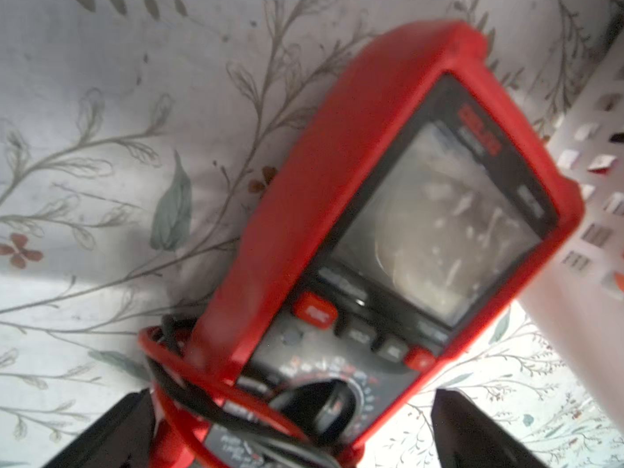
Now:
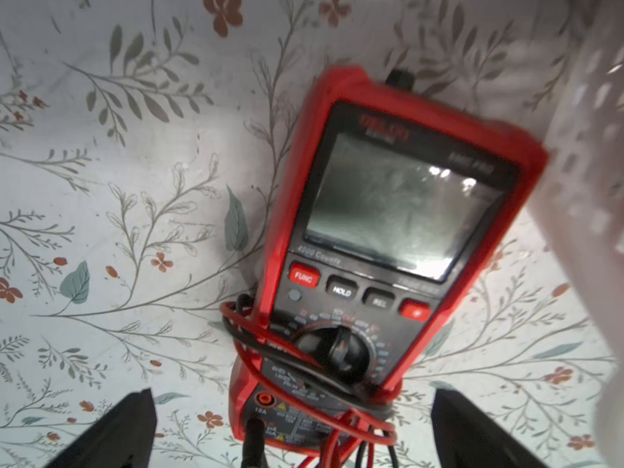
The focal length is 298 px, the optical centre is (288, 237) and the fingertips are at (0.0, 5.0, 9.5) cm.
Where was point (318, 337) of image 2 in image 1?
[297, 391]
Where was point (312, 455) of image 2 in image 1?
out of view
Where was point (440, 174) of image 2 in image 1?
[499, 206]
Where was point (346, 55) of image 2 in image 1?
[383, 30]
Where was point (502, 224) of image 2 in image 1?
[528, 273]
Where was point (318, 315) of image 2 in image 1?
[313, 366]
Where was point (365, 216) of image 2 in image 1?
[411, 241]
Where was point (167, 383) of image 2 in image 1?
out of view
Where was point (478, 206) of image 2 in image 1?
[513, 251]
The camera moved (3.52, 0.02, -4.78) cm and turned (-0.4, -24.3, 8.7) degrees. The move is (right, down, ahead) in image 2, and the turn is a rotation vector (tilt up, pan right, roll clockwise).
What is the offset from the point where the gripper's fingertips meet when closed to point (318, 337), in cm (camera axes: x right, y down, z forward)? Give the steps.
Same point in image 1: (297, 391)
Lens distortion: small
With the camera's turn undone = (297, 391) rotated by (0.4, 24.3, -8.7) degrees = (461, 394)
Shift in x = 461 - 318 = 143 px
Pixels from centre = 461 - 288 = 173 px
Depth = (focal length × move right - pixels from centre × move ahead) / shift = (298 × 3.52 - 173 × (-4.78)) / 143 = (1048.96 - (-826.94)) / 143 = 1875.9 / 143 = 13.1 cm
Right of the camera ≈ 1.3 cm
Down from the camera ≈ 4.1 cm
Offset = (right, down, depth) - fingertips = (1.3, 4.1, 13.1) - (0.0, 5.0, 9.5) = (1.3, -0.9, 3.6) cm
Between the fingers? no
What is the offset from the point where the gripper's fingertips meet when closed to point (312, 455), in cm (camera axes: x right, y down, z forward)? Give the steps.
Same point in image 1: out of view, so can't triangulate
Depth ≈ 16.0 cm
Right of the camera ≈ 1.3 cm
Down from the camera ≈ 11.0 cm
Offset = (right, down, depth) - fingertips = (1.3, 11.0, 16.0) - (0.0, 5.0, 9.5) = (1.3, 6.0, 6.5) cm
Between the fingers? no
